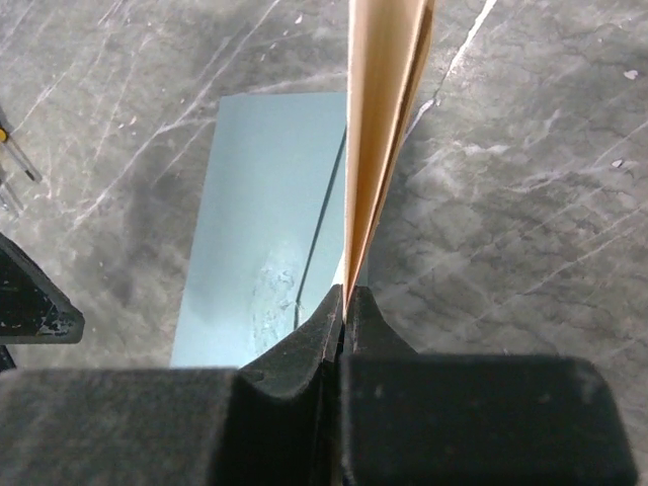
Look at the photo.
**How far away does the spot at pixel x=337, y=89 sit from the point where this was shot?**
232 mm

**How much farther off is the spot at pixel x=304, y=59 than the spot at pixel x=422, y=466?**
218 mm

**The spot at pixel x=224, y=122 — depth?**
273 mm

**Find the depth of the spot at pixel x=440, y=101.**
199 mm

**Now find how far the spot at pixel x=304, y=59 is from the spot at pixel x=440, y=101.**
88 mm

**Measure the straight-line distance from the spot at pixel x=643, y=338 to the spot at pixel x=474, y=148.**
99 mm

